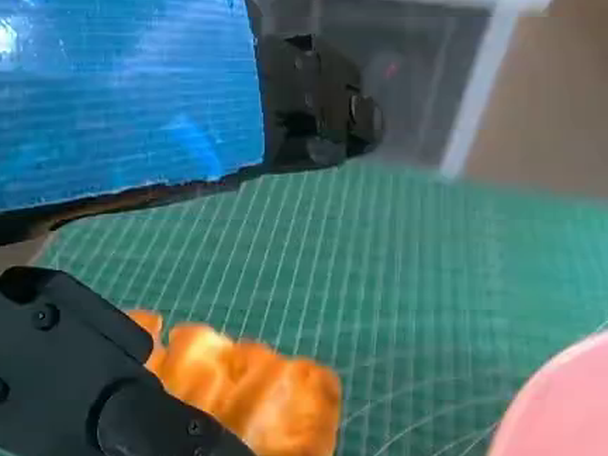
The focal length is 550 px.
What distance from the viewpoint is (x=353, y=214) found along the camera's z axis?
364 millimetres

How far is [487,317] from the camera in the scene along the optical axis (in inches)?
12.11

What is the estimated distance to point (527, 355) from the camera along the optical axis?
29.0 centimetres

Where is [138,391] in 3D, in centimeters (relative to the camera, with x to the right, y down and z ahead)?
(-2.8, 2.8, 9.0)

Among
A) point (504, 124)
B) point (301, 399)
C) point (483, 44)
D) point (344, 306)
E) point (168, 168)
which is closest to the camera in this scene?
point (168, 168)

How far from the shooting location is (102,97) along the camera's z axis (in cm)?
6.4

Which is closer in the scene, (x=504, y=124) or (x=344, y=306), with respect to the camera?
(x=344, y=306)

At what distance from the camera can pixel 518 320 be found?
30.8 cm

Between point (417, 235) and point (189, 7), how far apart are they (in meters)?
0.295

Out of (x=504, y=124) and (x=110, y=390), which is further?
(x=504, y=124)

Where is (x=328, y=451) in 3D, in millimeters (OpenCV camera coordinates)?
(9, 84, 203)

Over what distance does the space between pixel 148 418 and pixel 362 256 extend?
0.251 m

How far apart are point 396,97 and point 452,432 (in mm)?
1154

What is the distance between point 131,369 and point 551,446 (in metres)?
0.145

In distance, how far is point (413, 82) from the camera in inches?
50.84

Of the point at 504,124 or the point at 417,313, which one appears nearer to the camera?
the point at 417,313

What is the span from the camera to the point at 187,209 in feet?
1.149

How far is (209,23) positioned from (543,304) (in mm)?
294

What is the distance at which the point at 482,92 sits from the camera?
125.5cm

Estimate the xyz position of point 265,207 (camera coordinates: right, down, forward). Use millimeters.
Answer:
(-26, -13, 360)

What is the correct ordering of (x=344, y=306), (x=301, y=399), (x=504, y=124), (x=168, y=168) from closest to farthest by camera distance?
1. (x=168, y=168)
2. (x=301, y=399)
3. (x=344, y=306)
4. (x=504, y=124)

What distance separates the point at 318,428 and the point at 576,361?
91 millimetres

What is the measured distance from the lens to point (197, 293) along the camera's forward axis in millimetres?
297
